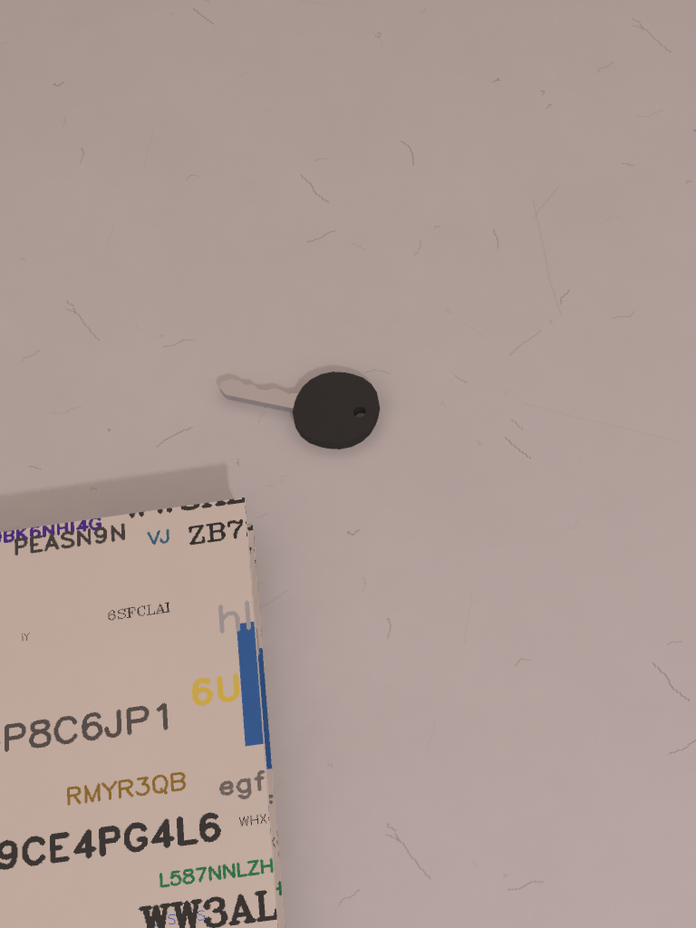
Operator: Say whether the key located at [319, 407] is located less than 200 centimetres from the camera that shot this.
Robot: yes
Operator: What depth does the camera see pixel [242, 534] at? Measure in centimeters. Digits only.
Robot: 70.4
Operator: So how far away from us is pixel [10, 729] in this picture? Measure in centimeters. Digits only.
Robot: 67.8
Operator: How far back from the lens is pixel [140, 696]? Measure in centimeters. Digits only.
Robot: 67.9
